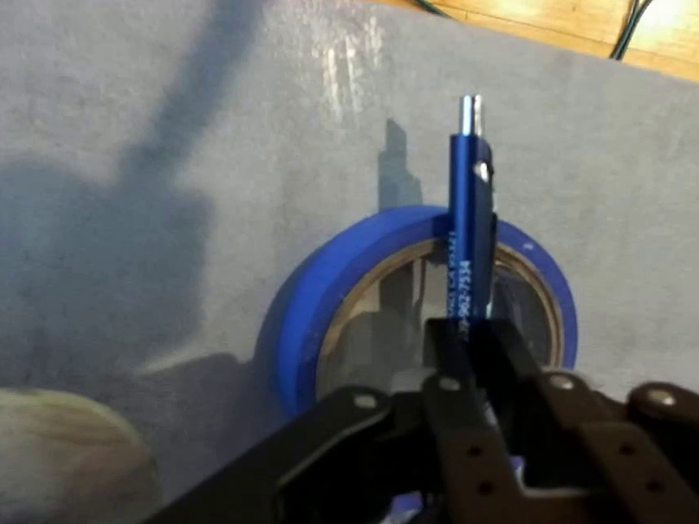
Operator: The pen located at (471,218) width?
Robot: about 1.2 cm
